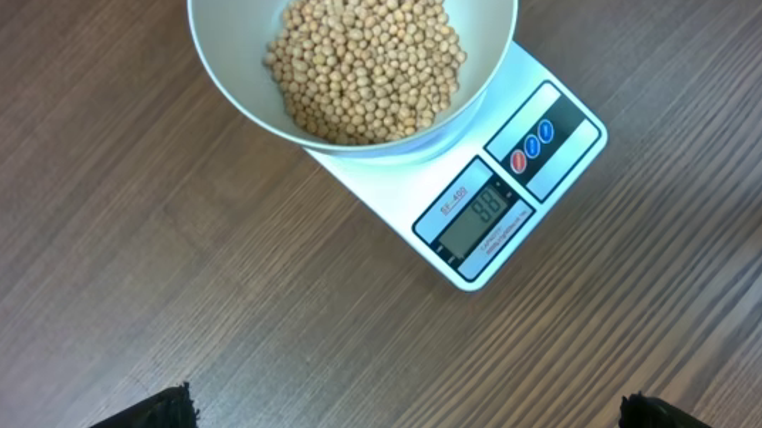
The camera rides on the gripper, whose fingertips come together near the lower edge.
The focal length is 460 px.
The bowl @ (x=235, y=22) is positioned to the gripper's left.
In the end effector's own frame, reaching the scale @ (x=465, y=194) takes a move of 30 mm to the right, 27 mm down and 221 mm forward.
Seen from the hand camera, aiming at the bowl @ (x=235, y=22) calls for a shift up.
